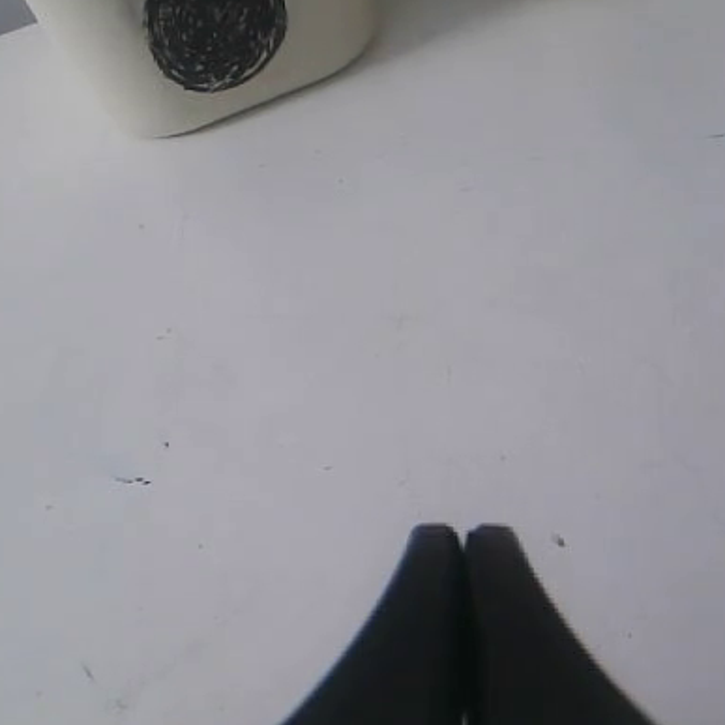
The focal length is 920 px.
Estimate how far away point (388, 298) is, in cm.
35.7
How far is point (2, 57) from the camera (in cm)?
60.6
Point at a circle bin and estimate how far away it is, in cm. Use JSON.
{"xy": [220, 25], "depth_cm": 44.2}
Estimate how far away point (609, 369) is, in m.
0.307
